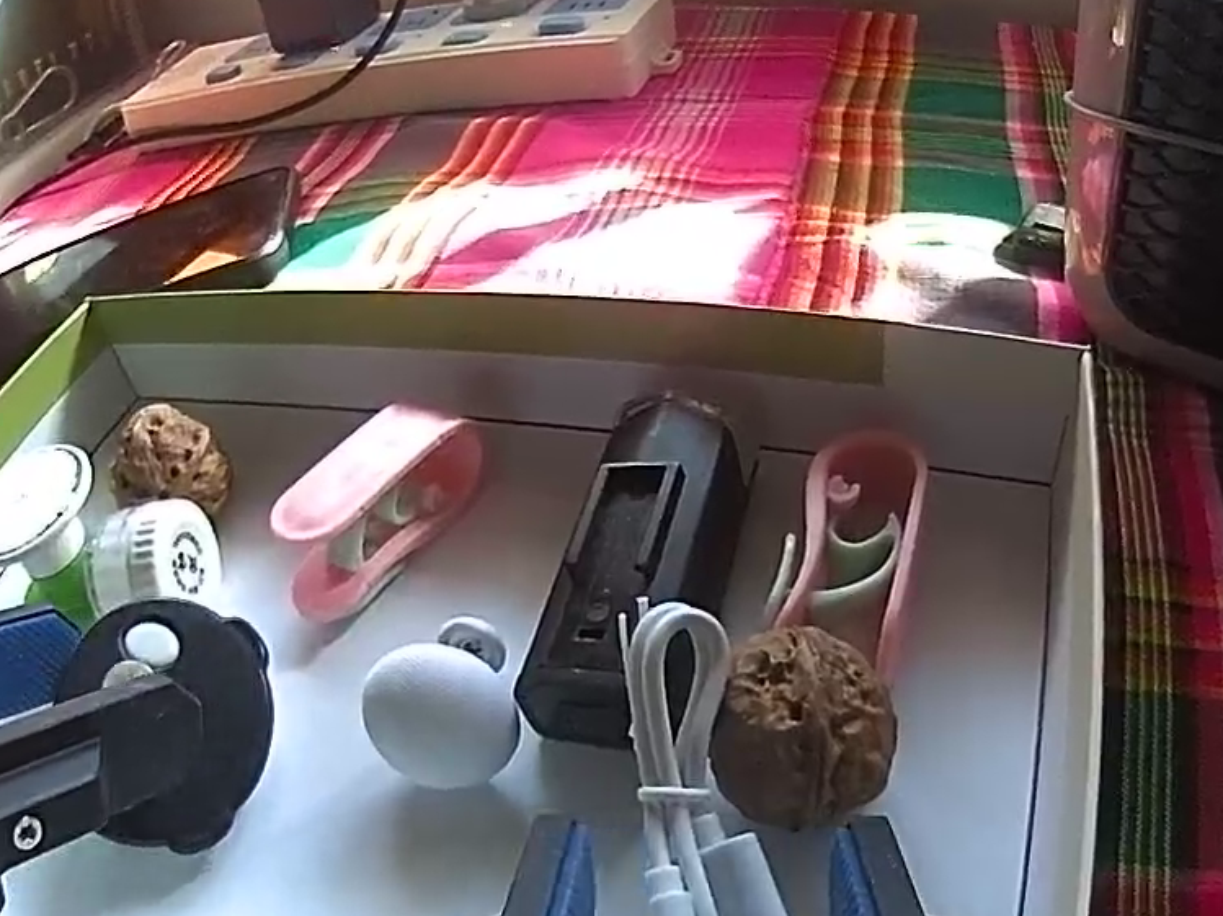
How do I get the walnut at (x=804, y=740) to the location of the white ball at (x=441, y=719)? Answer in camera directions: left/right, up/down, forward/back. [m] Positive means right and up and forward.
(-0.054, 0.001, 0.013)

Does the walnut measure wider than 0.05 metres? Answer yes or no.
no

